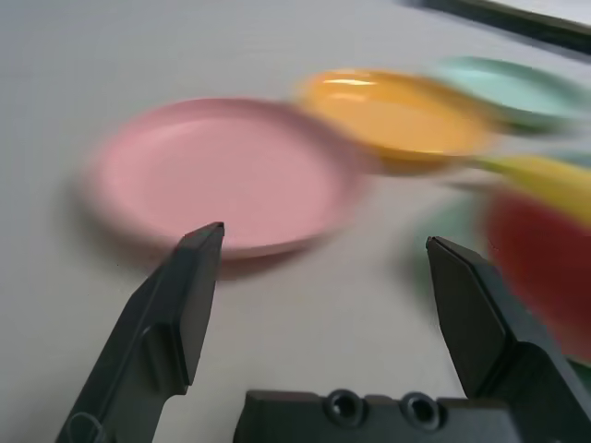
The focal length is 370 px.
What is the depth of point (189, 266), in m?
0.10
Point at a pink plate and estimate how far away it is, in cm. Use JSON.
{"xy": [257, 166], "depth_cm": 28.3}
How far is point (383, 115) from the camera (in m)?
0.36
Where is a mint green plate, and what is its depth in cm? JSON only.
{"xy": [532, 99], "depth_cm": 41.8}
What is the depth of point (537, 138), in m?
0.35
